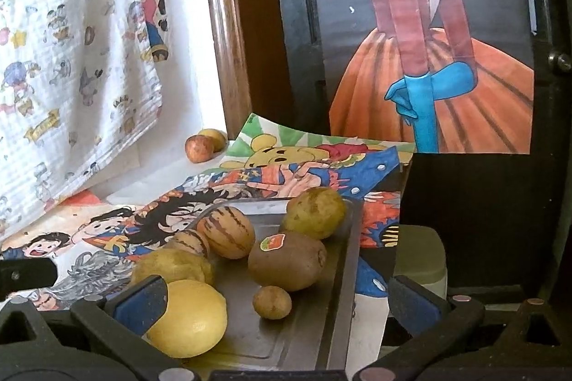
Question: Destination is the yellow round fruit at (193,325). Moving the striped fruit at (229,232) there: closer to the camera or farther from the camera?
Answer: Closer

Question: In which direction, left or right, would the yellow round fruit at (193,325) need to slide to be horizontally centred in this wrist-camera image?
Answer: Right

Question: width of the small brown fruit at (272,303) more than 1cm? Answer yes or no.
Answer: Yes

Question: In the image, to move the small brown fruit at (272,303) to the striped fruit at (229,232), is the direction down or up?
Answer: Up

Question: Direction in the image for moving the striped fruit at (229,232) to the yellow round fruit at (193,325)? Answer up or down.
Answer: Down

